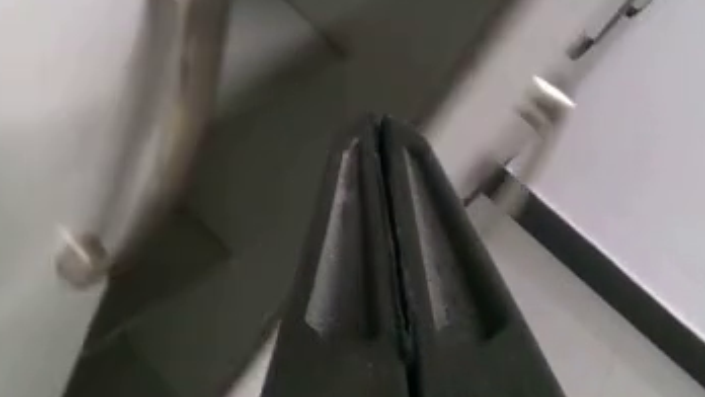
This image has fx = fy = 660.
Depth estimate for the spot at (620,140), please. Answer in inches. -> The camera is 53.0 inches from the spot at (620,140).
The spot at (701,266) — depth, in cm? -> 127.1 centimetres, roughly.
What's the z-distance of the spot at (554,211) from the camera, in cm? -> Its depth is about 140.8 centimetres.
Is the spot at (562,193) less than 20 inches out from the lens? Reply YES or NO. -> NO
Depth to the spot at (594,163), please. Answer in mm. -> Somewhere near 1370 millimetres.
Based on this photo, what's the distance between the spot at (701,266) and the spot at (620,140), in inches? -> Looks like 11.1 inches.
